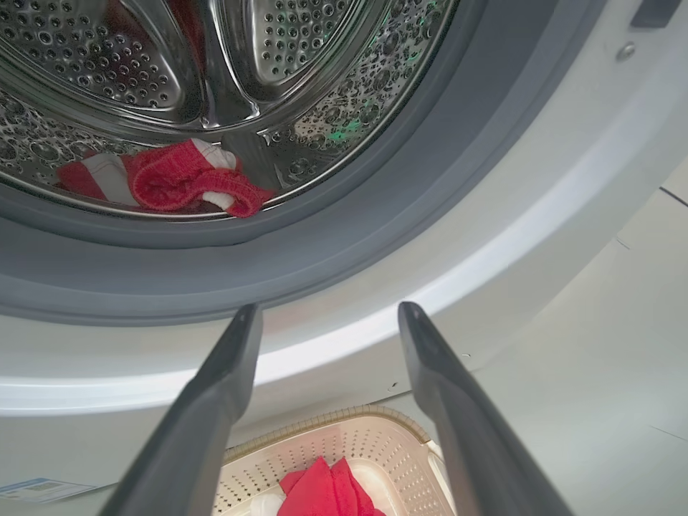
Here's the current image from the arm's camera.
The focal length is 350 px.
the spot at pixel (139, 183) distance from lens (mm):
212
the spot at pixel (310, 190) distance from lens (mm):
222
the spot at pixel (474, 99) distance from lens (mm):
163
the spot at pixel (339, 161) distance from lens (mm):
222
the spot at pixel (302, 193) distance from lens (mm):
223
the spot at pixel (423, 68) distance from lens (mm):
186
